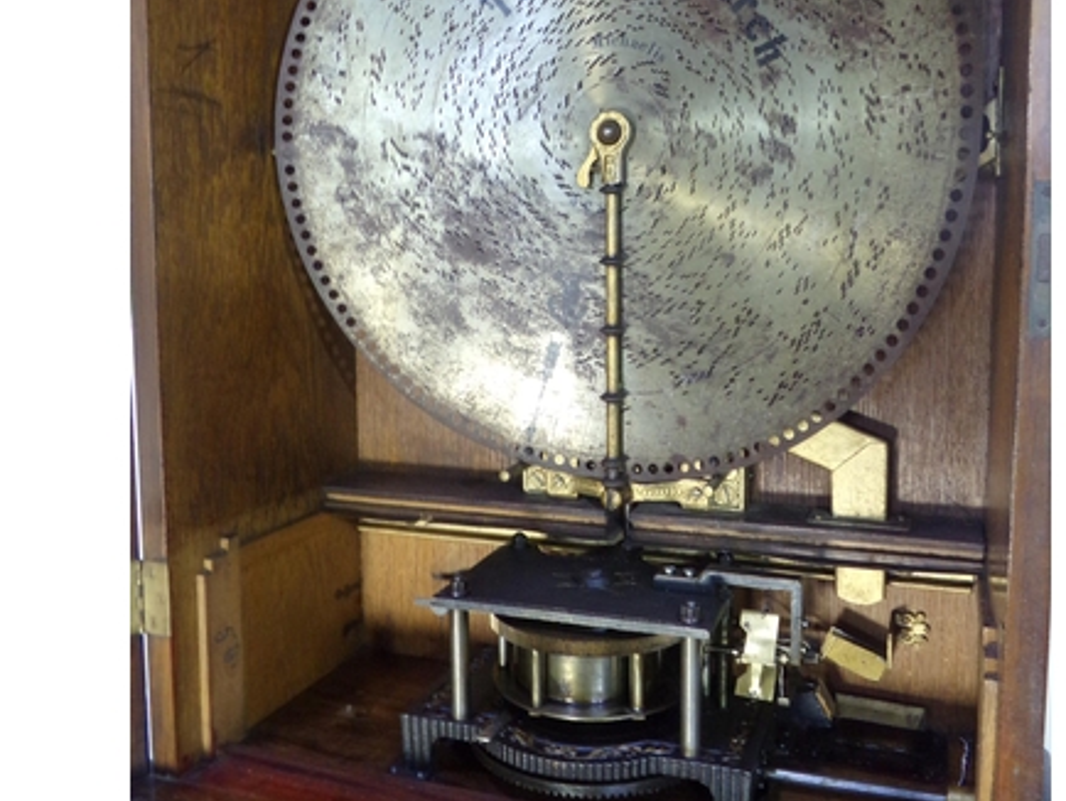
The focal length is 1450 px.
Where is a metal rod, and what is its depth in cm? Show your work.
Location: (612, 303)
Edge pixels: (607, 111), (617, 534)
Apparent size = √((617 − 607)² + (534 − 111)²) = 423 px
Real size ≈ 28.9 cm
Depth = focal length × real size ÷ apparent size = 1450 × 28.9 ÷ 423 = 99.1 cm
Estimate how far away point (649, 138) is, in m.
1.006
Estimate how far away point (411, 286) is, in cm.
107.3
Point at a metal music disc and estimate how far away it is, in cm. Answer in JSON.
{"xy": [711, 79], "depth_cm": 99.4}
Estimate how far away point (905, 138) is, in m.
0.961
